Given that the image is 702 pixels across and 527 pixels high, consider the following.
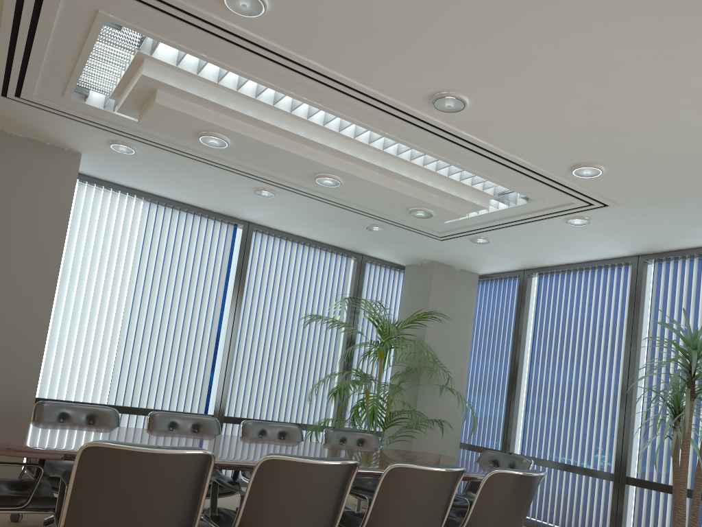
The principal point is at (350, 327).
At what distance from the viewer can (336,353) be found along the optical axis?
780cm

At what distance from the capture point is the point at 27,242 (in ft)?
17.2

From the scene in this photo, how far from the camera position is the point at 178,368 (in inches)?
263

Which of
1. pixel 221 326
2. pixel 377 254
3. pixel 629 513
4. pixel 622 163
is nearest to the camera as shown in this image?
pixel 622 163

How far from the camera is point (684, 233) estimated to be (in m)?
5.44

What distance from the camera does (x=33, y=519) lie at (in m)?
4.44

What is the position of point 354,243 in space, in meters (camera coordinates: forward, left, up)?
(7.43, -0.04, 1.03)

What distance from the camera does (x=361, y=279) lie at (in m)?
7.90

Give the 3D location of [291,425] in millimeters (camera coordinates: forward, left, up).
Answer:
(5803, 576, -932)

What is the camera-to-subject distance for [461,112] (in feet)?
12.4

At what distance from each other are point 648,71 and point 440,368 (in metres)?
4.60

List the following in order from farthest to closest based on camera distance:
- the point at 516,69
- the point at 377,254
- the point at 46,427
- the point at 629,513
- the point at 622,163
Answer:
the point at 377,254
the point at 629,513
the point at 622,163
the point at 46,427
the point at 516,69

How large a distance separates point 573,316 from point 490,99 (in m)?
4.01

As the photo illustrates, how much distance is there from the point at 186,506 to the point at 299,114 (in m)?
2.64

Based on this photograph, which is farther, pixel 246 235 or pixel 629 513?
pixel 246 235

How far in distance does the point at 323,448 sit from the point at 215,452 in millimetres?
1373

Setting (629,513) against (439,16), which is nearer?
(439,16)

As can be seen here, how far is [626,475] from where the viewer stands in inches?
236

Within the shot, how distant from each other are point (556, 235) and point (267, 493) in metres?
4.14

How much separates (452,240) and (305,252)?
1.92 metres

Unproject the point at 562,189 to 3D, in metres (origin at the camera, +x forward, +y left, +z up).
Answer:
(4.76, -1.66, 1.09)

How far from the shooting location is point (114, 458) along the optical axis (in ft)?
9.15

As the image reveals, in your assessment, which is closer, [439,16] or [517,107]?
[439,16]
